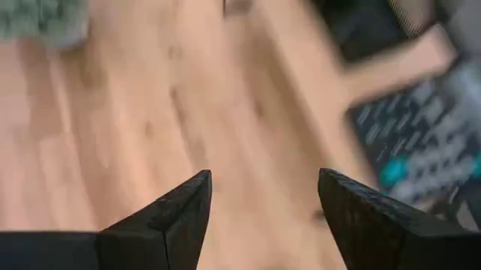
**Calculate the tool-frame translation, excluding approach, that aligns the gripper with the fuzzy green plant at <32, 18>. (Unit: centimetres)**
left: 29.1 centimetres / up: 9.0 centimetres

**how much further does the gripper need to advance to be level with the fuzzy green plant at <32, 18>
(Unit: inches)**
10.3 inches

